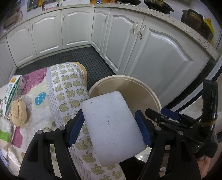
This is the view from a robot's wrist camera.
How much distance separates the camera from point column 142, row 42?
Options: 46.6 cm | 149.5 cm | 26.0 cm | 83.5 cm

46.6 cm

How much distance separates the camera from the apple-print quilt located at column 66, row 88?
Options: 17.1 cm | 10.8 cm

17.1 cm

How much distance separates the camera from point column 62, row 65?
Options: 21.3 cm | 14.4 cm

21.3 cm

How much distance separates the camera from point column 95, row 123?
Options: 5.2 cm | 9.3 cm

9.3 cm

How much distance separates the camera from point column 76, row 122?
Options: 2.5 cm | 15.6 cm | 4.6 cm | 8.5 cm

8.5 cm

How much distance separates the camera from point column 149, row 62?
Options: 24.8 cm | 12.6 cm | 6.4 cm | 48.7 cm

48.7 cm

